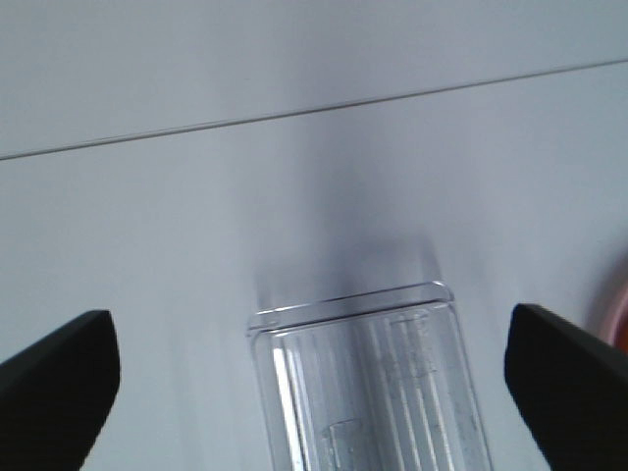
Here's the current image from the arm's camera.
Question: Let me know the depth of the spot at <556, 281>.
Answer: About 353 millimetres.

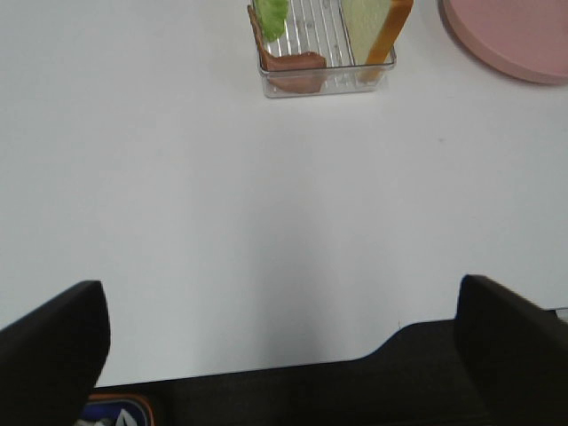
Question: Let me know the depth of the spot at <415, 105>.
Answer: About 458 millimetres.

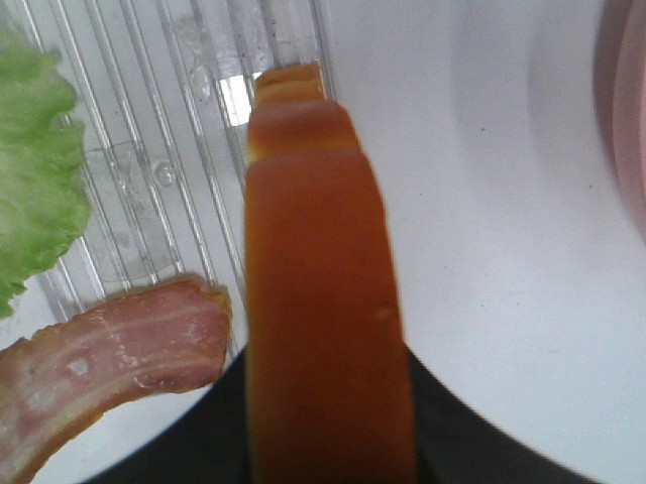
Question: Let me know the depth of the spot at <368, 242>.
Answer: About 63 millimetres.

